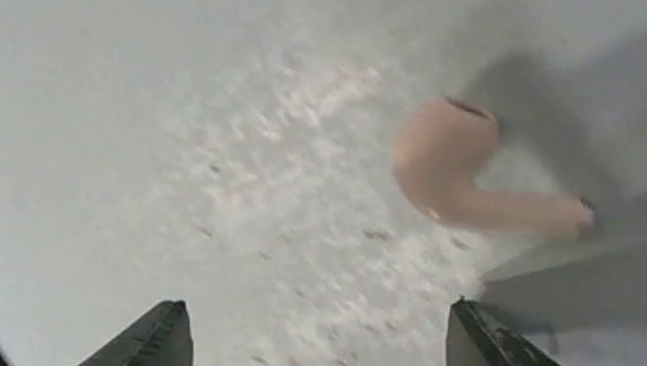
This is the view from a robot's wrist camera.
Prompt: Would point (479,19) be more than 20cm from the camera in this shot?
Response: No.

Prompt: how far away is point (29,243) from the camera in this shot
I need it in centimeters. Digits only.
Response: 25.5

Prompt: Tell me how far into the scene point (38,8) sits, measured from the camera. I need it in centimeters. Digits only.
Response: 19.2

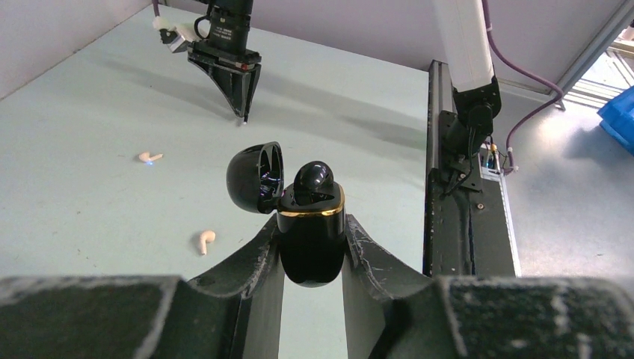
Prompt: Would point (529,139) be more than 50cm from the camera in this shot?
Response: Yes.

Prompt: how far away is point (116,235) from the camera in this shot
I need it in centimeters. Digits only.
Response: 40.1

Prompt: Tell me how far into the scene point (182,158) sits, measured from the camera. I need it in centimeters. Digits only.
Response: 49.5

